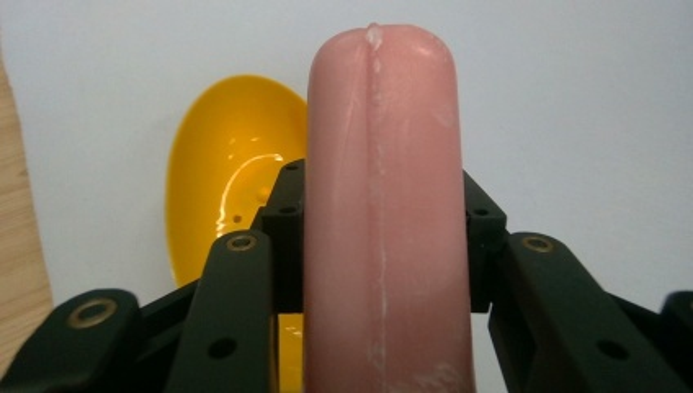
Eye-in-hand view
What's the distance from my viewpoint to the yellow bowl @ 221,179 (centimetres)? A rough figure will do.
16 cm.
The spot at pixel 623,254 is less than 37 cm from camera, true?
Yes.
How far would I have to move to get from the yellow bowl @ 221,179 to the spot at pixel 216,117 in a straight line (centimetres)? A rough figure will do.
3 cm.
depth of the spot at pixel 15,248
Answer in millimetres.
182 mm.
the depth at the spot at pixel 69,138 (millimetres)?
200 mm.
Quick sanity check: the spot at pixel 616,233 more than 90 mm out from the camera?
Yes.
